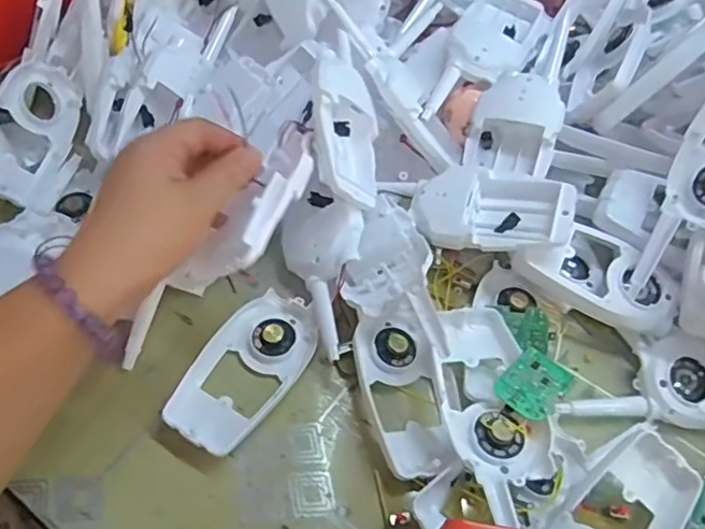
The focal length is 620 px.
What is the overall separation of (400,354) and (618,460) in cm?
13.8

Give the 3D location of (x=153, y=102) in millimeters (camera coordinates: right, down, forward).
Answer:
(-148, -120, 457)

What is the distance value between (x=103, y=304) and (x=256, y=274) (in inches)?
6.17

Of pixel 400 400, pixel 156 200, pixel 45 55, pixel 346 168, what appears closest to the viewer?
pixel 156 200

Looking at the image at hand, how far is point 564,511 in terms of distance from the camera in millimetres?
334

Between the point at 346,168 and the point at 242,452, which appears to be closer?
the point at 242,452

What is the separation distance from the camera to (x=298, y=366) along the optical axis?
0.401 metres

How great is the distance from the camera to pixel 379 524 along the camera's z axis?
0.353 meters

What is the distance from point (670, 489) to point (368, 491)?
169 mm

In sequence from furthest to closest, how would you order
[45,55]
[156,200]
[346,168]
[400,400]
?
[45,55]
[346,168]
[400,400]
[156,200]

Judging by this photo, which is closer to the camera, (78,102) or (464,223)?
(464,223)

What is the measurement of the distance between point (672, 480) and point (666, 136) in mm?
230

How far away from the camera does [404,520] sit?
350 millimetres

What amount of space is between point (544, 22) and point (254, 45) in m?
0.243

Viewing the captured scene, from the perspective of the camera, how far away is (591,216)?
1.424ft

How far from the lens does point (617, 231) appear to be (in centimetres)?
42.2

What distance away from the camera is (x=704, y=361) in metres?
0.387

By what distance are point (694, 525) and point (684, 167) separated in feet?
0.710

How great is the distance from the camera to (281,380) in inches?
15.63

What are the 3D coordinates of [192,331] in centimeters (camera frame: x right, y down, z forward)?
(-10.9, 4.6, 42.3)

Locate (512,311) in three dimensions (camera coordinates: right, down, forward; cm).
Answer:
(10.7, 3.1, 41.5)

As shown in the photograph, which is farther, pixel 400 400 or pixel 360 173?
pixel 360 173

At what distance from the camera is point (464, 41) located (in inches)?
18.77
